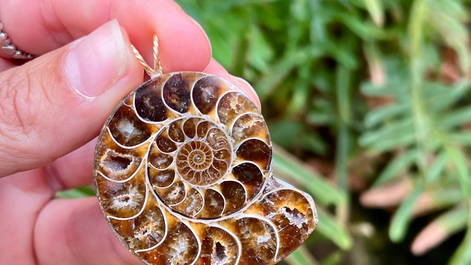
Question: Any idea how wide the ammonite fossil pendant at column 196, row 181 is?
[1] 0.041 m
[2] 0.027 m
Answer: [1] 0.041 m

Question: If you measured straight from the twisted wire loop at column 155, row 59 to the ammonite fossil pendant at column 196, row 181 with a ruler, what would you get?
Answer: 0.025 m.

